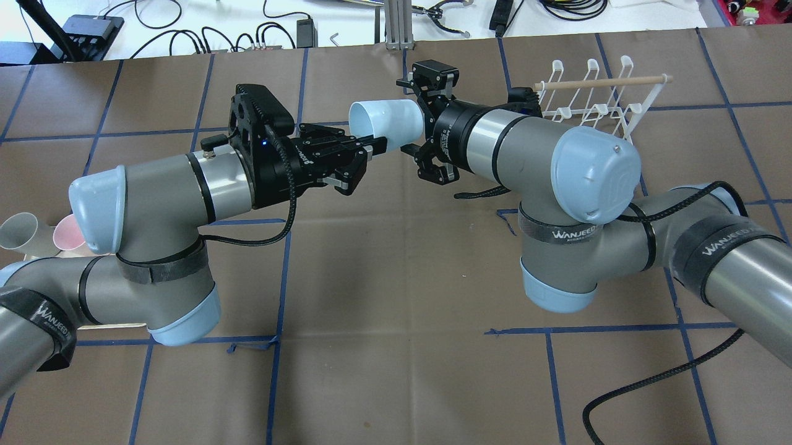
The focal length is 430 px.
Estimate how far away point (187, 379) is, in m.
0.775
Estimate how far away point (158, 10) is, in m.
1.303
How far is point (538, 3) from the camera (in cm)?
122.0
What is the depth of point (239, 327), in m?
0.807
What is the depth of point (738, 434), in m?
0.696
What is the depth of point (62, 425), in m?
0.754
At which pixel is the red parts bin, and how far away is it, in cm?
(770, 12), 114.2 cm
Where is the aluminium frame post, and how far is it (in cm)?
(398, 27), 100.6 cm
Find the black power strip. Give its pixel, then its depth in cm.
(500, 12), 119.2 cm
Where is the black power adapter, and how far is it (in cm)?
(306, 34), 120.5 cm
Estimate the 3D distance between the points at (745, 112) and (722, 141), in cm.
10.2
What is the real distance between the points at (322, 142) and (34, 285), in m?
0.322
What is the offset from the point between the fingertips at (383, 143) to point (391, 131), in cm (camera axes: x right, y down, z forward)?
1.1, -1.6, 0.1
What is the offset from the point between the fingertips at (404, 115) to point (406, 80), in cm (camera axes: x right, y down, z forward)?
0.1, -3.5, -4.0
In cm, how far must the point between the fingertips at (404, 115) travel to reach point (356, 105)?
7.0
